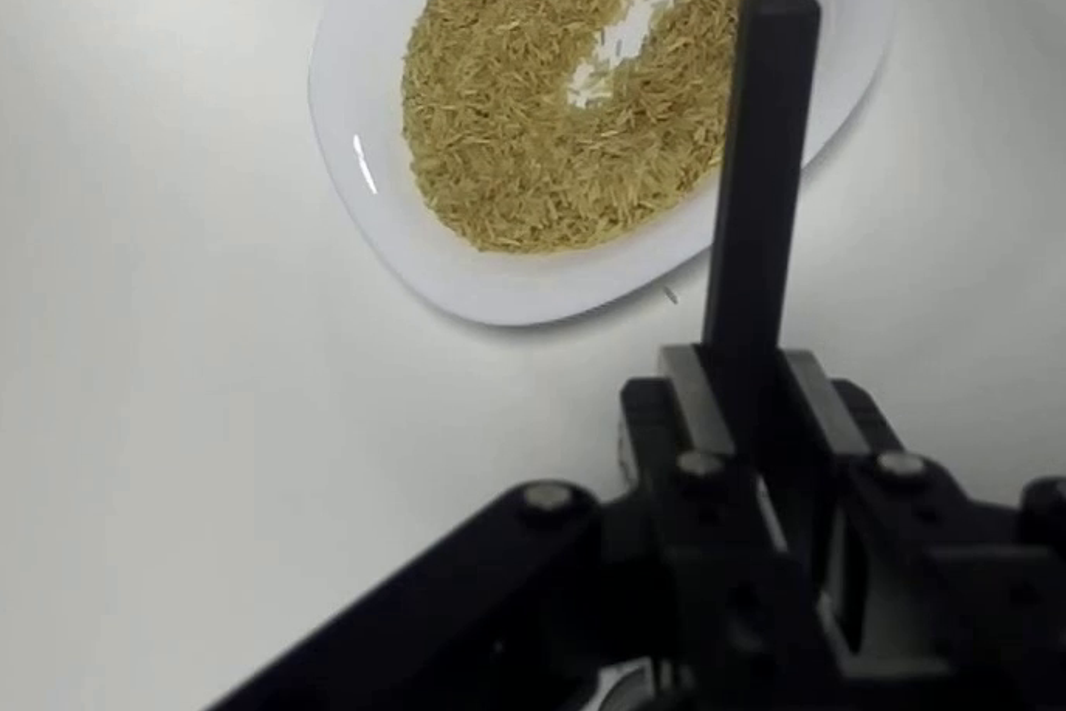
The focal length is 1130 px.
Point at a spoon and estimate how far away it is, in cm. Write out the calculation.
Pixel: (763, 182)
Edges: (717, 214), (794, 222)
Size in the image = √((794 − 717)² + (222 − 214)²) = 77 px
Real size ≈ 1.1 cm
Distance from the camera = focal length × real size ÷ size in the image = 1130 × 1.1 ÷ 77 = 16.1 cm
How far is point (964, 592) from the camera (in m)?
0.102
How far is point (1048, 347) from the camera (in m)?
0.332
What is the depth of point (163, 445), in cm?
47.2
